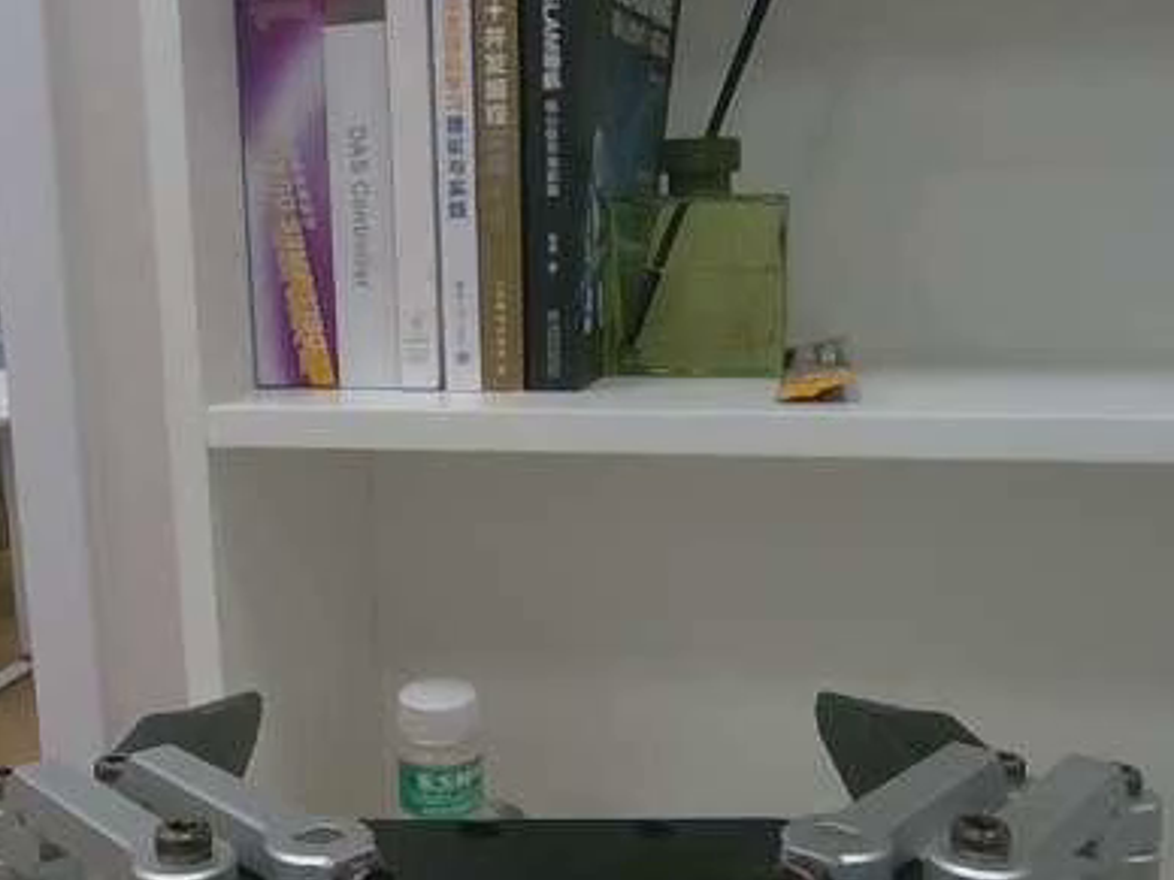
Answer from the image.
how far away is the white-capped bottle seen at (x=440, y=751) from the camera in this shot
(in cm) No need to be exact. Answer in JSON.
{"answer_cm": 56}
